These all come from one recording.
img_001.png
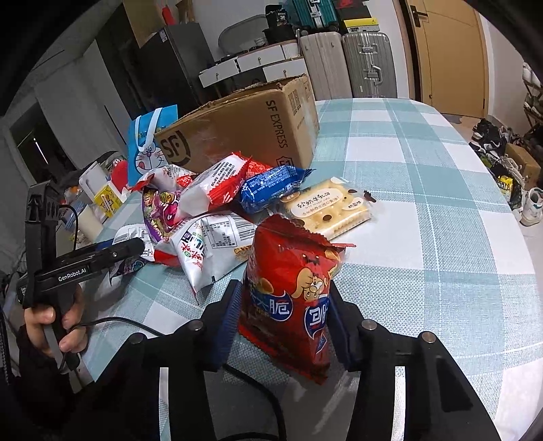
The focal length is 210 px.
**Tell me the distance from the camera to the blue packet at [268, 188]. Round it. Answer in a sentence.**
The blue packet at [268, 188] sits 19 cm from the camera.

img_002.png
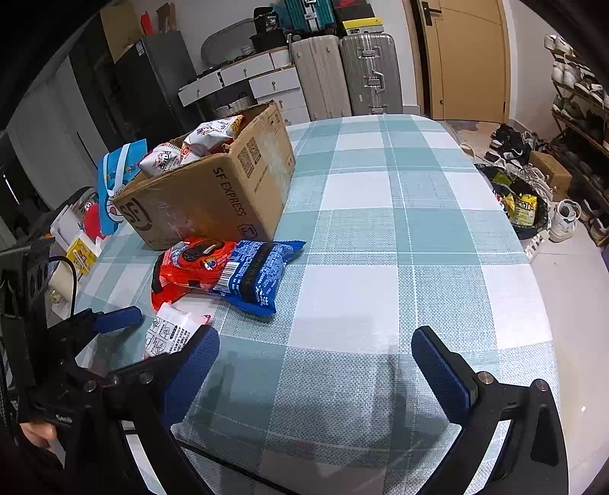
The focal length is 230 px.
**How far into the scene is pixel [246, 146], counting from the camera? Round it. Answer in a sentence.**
Relative to the camera, pixel [246, 146] sits at a depth of 19 cm.

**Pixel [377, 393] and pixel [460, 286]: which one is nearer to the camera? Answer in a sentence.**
Between pixel [377, 393] and pixel [460, 286], the one that comes first in depth is pixel [377, 393].

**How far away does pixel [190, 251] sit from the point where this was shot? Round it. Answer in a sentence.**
Pixel [190, 251] is at a depth of 20 cm.

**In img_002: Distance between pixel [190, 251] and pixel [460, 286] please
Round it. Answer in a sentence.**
The Euclidean distance from pixel [190, 251] to pixel [460, 286] measures 25 cm.

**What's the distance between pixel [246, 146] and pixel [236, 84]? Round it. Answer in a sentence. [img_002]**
In the real scene, pixel [246, 146] and pixel [236, 84] are separated by 200 cm, point to point.

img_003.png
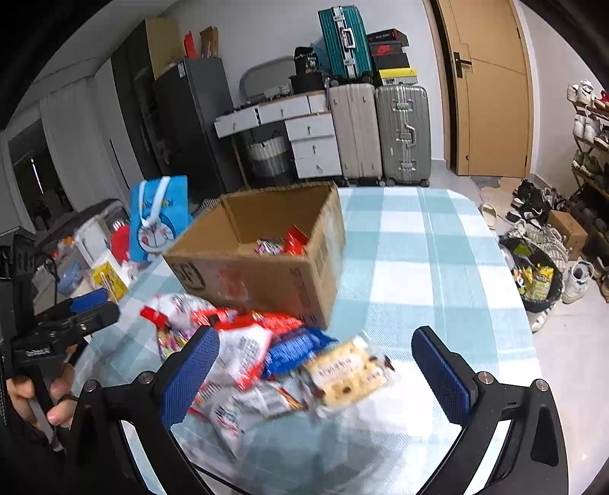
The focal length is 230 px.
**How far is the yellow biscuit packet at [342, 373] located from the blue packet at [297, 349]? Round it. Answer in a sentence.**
The distance of the yellow biscuit packet at [342, 373] from the blue packet at [297, 349] is about 5 cm.

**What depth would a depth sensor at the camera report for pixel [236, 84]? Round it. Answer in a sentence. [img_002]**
The estimated depth of pixel [236, 84] from the camera is 147 cm.

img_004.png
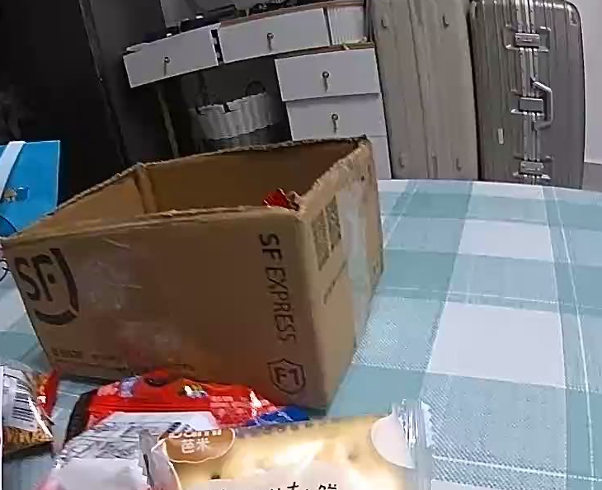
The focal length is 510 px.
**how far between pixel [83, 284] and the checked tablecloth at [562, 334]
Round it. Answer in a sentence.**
As the crow flies, pixel [83, 284] to the checked tablecloth at [562, 334] is 30 cm.

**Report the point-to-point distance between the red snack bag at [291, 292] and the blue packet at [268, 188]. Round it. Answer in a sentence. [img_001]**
The real-world distance between the red snack bag at [291, 292] and the blue packet at [268, 188] is approximately 12 cm.

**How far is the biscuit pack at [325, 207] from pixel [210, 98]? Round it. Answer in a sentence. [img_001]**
The segment joining the biscuit pack at [325, 207] and pixel [210, 98] has a length of 237 cm.

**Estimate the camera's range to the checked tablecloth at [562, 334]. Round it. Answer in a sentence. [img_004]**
From where the picture was taken, the checked tablecloth at [562, 334] is about 30 cm away.

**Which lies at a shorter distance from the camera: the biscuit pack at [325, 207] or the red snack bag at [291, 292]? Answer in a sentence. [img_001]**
Between the biscuit pack at [325, 207] and the red snack bag at [291, 292], the one that comes first in depth is the red snack bag.

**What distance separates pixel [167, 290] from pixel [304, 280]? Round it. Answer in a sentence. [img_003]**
distance from pixel [167, 290] to pixel [304, 280] is roughly 33 cm

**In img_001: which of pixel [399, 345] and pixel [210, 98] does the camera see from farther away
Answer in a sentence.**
Of pixel [399, 345] and pixel [210, 98], the more remote from the camera is pixel [210, 98].

